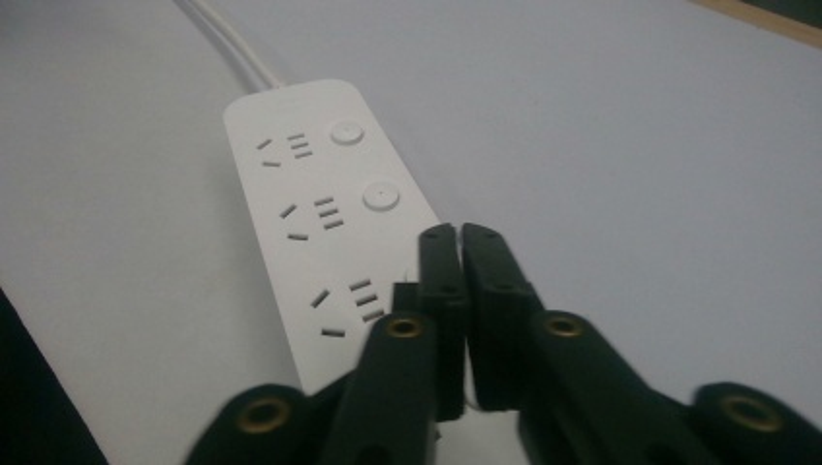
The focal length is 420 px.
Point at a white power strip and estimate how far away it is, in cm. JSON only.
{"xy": [338, 206], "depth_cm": 17.0}
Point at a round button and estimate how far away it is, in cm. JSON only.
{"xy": [380, 196], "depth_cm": 17.1}
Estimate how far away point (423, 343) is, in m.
0.064
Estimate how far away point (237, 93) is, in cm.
25.9
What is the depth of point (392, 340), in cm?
6.4
